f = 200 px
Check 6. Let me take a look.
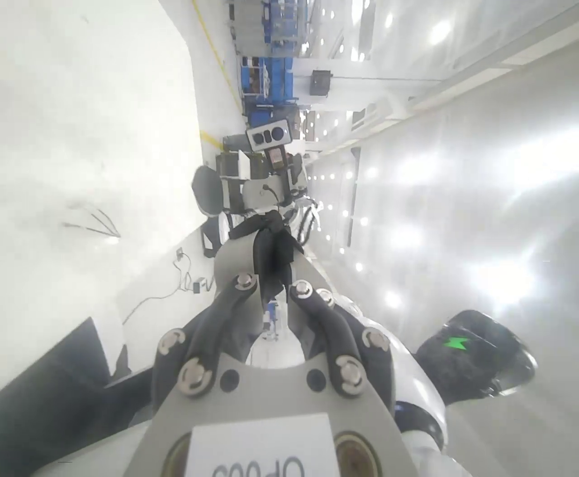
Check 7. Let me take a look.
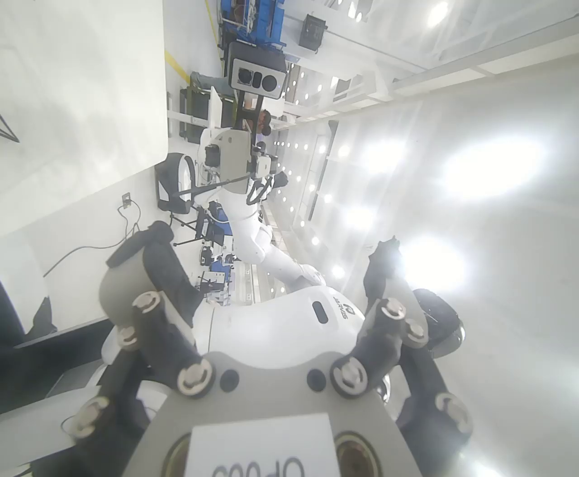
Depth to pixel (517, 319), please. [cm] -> 300.0 cm
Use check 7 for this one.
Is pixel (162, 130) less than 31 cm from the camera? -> No
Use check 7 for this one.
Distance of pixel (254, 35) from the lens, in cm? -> 450.3 cm
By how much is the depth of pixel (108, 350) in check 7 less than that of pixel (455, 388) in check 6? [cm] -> 12.0 cm
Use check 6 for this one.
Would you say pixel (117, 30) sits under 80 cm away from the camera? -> Yes
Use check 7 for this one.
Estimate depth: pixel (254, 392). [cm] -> 5.5 cm
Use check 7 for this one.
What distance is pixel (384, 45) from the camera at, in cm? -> 459.0 cm
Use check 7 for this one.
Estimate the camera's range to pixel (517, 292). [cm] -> 301.0 cm
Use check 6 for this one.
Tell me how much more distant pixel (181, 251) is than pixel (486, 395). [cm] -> 157.9 cm
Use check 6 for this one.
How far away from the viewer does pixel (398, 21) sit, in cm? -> 449.4 cm
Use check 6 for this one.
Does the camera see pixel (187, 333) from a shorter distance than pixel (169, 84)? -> Yes
